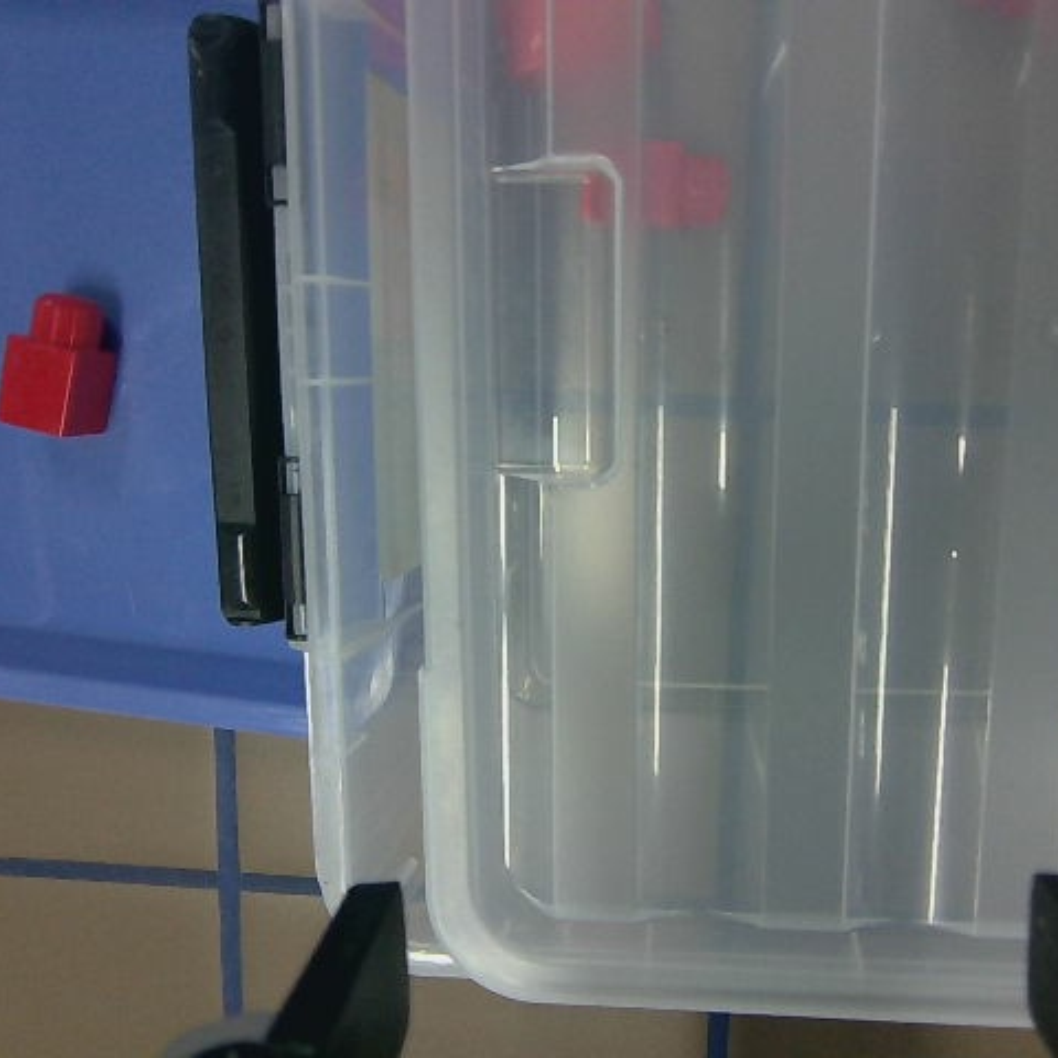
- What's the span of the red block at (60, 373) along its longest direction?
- about 0.058 m
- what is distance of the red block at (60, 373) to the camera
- about 0.427 m
